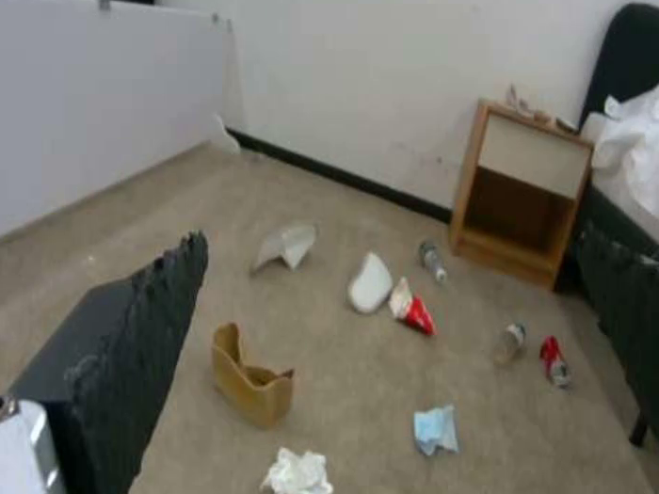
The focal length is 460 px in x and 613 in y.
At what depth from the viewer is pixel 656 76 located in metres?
1.651

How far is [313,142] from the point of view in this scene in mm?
2076

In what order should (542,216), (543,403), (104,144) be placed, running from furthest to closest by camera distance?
1. (542,216)
2. (104,144)
3. (543,403)

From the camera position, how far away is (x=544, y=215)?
1.685 m

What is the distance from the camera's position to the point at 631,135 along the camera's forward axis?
4.293ft

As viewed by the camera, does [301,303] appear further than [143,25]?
No

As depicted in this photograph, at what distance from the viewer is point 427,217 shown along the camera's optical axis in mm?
1997

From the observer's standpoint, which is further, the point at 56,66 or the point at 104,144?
the point at 104,144

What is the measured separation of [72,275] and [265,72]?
1219 mm

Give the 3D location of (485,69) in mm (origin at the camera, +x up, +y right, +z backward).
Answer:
(552, 648, -1848)

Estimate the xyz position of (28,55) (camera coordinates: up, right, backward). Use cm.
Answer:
(31.4, -65.6, -103.9)

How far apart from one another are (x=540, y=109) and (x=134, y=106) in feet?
4.806

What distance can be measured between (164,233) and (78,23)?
442 millimetres

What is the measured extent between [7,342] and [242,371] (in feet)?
1.367

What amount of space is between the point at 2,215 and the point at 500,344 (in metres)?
1.229

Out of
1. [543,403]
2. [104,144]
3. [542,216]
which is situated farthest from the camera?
[542,216]

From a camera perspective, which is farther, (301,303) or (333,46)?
(333,46)

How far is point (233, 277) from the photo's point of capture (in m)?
1.214

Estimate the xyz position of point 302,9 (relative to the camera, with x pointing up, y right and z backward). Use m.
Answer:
(0.761, -0.109, -1.964)

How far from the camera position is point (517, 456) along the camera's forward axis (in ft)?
2.997

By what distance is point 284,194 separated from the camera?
1800 mm

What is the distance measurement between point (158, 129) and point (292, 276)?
693 millimetres

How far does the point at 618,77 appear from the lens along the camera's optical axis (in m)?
1.692
